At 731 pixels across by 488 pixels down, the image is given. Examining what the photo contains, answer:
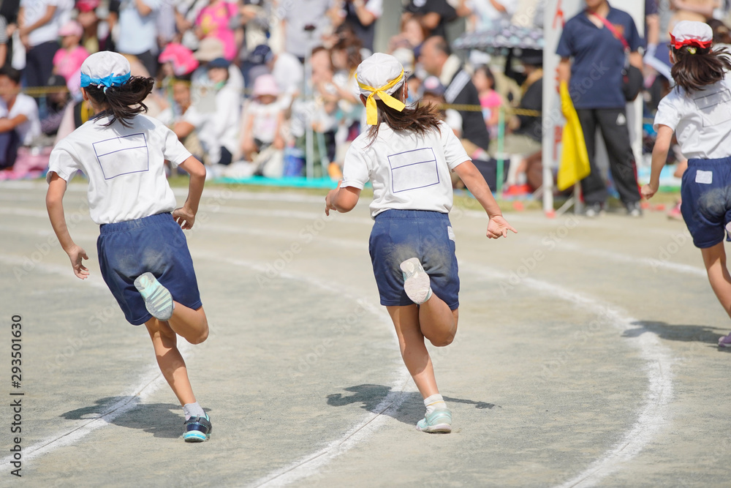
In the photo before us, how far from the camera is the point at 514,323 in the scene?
7797mm

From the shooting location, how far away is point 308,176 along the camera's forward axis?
16.7 meters

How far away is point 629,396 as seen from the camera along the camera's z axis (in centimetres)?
580

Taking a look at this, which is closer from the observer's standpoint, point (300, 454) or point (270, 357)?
point (300, 454)

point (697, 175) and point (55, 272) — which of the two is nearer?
point (697, 175)

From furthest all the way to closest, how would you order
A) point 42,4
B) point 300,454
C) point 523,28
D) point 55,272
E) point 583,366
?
point 42,4 → point 523,28 → point 55,272 → point 583,366 → point 300,454

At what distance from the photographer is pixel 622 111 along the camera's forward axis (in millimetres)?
12508

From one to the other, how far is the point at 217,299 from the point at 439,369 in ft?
9.99

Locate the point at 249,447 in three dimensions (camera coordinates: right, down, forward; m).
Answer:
(-0.60, 1.05, 5.09)

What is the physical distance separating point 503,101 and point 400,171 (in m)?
11.3

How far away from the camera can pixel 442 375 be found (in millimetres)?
6445

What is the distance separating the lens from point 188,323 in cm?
511

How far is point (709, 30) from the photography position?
6.70m

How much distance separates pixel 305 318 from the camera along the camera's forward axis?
8172 mm

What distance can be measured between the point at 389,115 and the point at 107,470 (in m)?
2.28

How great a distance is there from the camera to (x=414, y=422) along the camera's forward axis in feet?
18.0

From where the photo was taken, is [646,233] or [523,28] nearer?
[646,233]

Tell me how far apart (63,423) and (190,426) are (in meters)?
0.88

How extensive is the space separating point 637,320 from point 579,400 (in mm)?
2246

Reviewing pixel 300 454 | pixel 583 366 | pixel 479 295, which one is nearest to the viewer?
pixel 300 454

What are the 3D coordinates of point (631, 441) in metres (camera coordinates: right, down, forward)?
(1.35, 1.00, 5.00)

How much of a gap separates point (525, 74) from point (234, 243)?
6.59 m

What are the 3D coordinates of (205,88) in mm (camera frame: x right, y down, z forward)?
(-2762, -2680, 17016)
